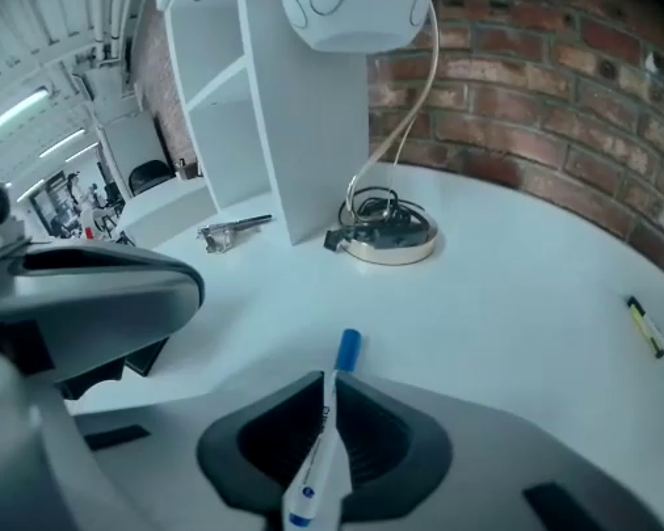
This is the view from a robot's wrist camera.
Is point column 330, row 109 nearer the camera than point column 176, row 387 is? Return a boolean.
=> False
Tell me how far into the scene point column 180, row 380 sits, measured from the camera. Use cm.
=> ~14.4cm
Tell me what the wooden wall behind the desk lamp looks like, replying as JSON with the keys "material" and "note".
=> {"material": "brick", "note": "The wall behind the lamp is reddish brick, not wood."}
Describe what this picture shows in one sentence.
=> A gripper holds a marker over a white desk with a lamp, a coiled black cable and a white shelf unit, with a brick wall and an office space behind.
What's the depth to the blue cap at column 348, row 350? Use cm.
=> ~14.9cm
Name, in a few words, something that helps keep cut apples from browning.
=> A little lemon juice.
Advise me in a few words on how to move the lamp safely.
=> Unplug it, then lift by the base.
